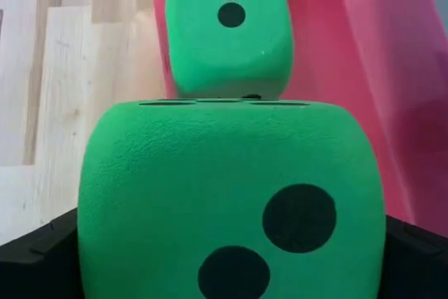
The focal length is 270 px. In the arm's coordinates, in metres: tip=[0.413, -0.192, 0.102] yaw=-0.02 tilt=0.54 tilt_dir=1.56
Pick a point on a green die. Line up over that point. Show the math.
Green die: pixel (229, 203)
Spot straight below the gripper: (218, 198)
Error right in the image: about -0.001 m
Error up in the image: about -0.003 m
Image right, in the arm's axes = (cos(yaw), sin(yaw)) = (cos(-0.02), sin(-0.02)) = (1.000, -0.020)
Image up, in the arm's axes = (-sin(yaw), cos(yaw)) = (0.020, 1.000)
Move = error right * image right + error up * image up = -0.001 * (1.000, -0.020) + (-0.003) * (0.020, 1.000) = (-0.001, -0.003) m
Goal = tip + move = (0.413, -0.192) + (-0.001, -0.003) = (0.412, -0.195) m
Distance to move = sqrt((-0.001)^2 + (-0.003)^2) = 0.003 m
Lined up already (within 0.02 m)? 0.003 < 0.02, so yes
